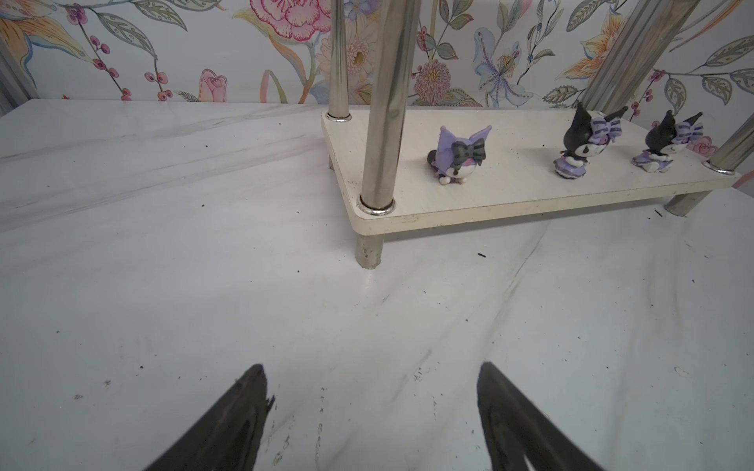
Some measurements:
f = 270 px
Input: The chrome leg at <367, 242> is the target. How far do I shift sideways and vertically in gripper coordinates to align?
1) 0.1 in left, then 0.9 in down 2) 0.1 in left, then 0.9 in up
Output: 1) 0.1 in left, then 0.9 in down
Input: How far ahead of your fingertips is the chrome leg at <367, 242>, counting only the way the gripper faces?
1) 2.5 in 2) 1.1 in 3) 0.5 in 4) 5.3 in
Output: 4) 5.3 in
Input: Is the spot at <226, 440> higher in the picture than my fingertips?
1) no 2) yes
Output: 1) no
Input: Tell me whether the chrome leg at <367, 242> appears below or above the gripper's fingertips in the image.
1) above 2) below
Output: 1) above
